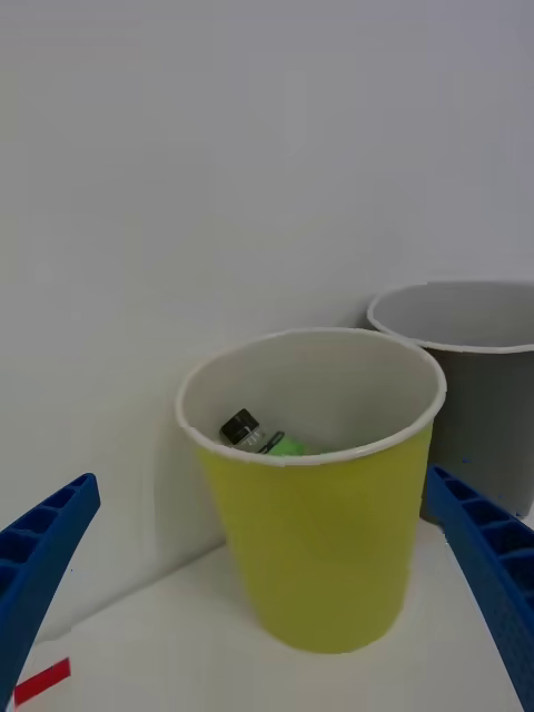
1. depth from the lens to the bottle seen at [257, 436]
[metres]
Around 0.446 metres
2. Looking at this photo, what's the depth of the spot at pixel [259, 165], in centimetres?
Around 38.8 centimetres
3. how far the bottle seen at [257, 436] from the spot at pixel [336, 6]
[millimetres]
Around 403 millimetres
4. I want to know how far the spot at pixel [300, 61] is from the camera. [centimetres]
Around 38.1 centimetres
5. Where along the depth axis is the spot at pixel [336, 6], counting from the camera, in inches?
Around 15.1 inches
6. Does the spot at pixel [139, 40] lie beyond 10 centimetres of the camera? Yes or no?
Yes
